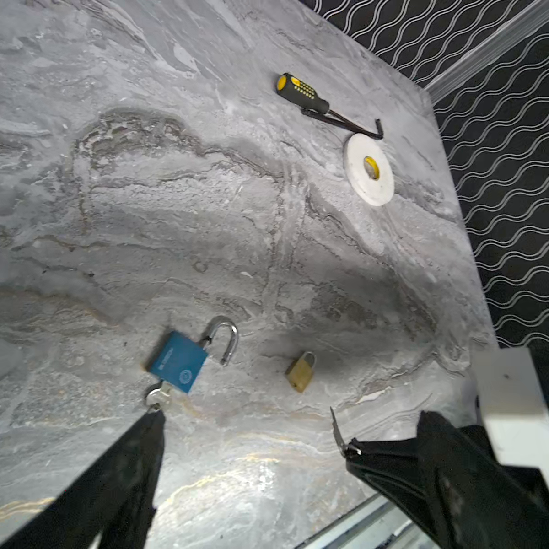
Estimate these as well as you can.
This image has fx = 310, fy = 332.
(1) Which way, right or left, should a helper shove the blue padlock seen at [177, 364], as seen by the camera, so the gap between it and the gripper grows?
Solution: Left
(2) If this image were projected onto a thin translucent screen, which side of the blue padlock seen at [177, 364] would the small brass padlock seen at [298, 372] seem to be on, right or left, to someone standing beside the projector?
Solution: Right
